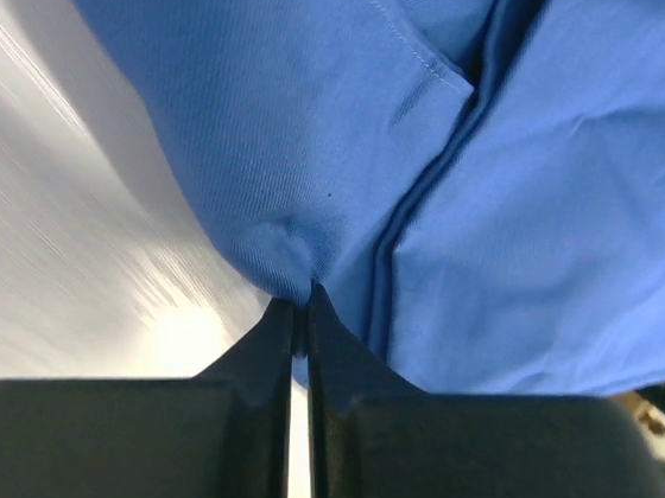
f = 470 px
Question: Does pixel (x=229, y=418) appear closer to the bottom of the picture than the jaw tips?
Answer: yes

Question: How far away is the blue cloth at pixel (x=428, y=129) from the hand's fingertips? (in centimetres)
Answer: 6 cm

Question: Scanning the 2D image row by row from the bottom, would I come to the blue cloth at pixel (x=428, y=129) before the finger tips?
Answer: no

